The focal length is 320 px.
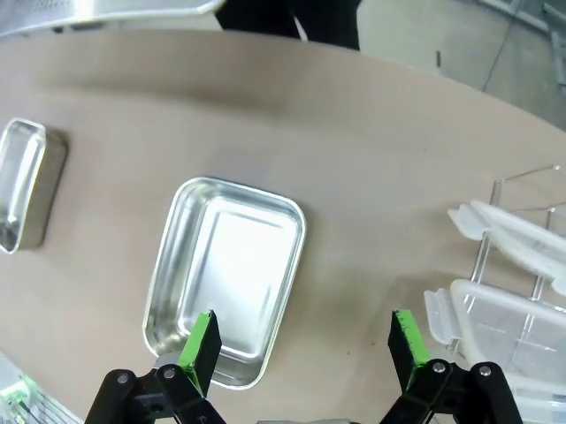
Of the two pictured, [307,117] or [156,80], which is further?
[156,80]

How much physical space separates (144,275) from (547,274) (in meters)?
0.450

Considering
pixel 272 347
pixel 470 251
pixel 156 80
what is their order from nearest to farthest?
pixel 470 251 < pixel 272 347 < pixel 156 80

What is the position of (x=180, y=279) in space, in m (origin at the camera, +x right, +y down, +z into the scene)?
(-0.108, 0.065, 0.350)

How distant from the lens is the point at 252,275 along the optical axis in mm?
329

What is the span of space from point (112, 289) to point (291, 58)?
364mm

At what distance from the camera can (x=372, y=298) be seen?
0.293m

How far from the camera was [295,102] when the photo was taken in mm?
325

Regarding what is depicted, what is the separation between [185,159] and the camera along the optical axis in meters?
0.361

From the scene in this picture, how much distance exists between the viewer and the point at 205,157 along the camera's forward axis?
35.3 centimetres

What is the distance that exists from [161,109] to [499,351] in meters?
0.474

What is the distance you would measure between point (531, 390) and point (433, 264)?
19.4 cm

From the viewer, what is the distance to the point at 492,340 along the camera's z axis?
0.826ft

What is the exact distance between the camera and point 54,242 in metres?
0.430

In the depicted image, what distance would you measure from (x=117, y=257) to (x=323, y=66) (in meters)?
0.342

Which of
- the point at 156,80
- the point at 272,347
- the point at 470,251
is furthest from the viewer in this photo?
the point at 156,80

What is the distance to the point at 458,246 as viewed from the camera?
0.890ft

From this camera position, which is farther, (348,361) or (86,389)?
(86,389)

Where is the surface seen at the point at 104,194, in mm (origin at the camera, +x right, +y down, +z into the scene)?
(-234, -38, 397)

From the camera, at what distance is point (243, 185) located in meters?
0.320

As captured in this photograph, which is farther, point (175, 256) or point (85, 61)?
point (85, 61)

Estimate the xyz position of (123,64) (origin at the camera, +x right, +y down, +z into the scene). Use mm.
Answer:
(-229, -235, 405)

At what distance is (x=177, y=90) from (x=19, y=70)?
0.549m
